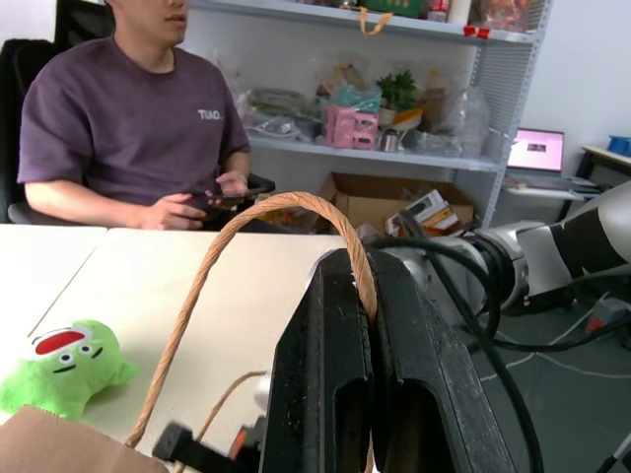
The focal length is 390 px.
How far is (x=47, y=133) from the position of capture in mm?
795

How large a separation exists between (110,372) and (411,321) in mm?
319

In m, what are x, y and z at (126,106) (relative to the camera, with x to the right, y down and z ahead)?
(-0.411, -0.283, 0.840)

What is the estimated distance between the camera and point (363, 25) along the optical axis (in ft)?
4.352

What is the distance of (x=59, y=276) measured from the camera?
0.483 m

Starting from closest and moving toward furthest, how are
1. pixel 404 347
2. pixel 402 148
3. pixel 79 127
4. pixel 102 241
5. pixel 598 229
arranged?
pixel 404 347, pixel 598 229, pixel 102 241, pixel 79 127, pixel 402 148

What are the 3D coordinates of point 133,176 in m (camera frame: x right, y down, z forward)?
(-0.417, -0.138, 0.889)

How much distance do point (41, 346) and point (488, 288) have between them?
1.084 feet

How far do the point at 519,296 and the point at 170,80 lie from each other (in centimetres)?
85.6

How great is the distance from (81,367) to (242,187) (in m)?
0.601

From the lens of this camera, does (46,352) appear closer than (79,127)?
Yes

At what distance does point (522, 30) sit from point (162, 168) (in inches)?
52.76

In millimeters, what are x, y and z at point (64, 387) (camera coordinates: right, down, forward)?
(-183, 111, 279)

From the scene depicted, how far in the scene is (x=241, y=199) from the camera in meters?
0.822

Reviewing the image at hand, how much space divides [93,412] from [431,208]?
138.7 cm

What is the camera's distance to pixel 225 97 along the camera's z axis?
0.961 meters

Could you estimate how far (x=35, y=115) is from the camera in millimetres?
791

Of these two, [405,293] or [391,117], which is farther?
[391,117]

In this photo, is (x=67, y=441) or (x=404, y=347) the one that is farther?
(x=67, y=441)

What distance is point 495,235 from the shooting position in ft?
0.971

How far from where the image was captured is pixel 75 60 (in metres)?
0.800

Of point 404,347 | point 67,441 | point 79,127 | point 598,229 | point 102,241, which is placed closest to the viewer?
point 404,347

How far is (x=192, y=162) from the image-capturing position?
92.6cm
